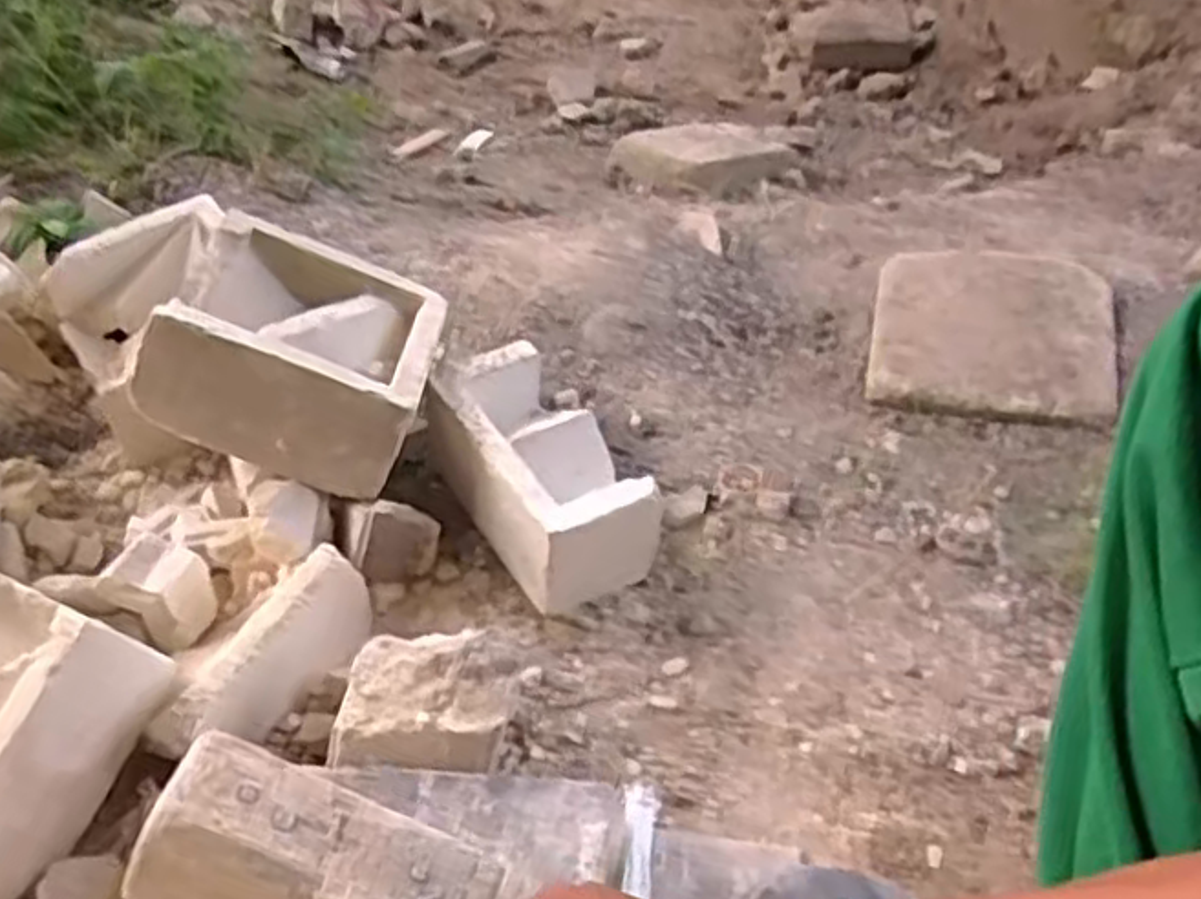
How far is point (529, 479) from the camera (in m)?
0.847
